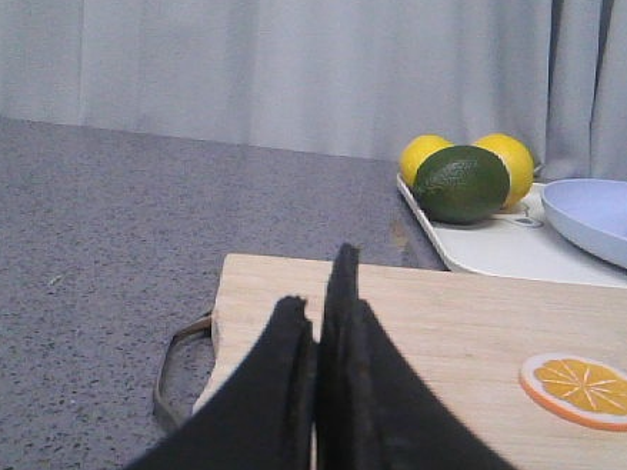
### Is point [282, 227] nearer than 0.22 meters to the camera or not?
no

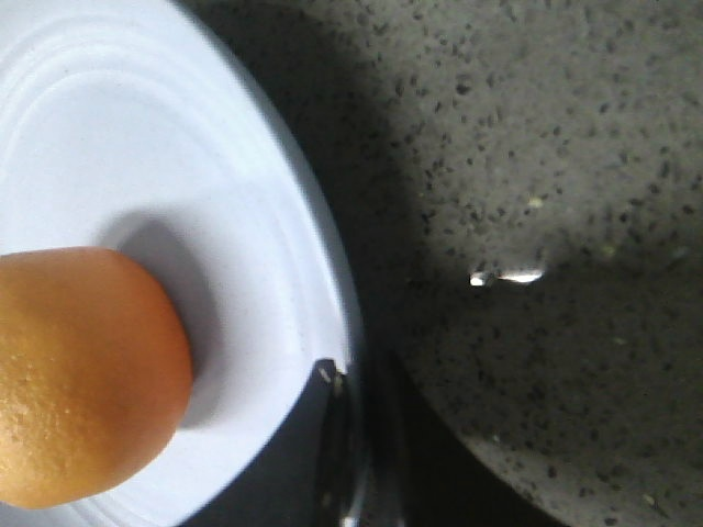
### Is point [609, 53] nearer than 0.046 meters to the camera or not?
no

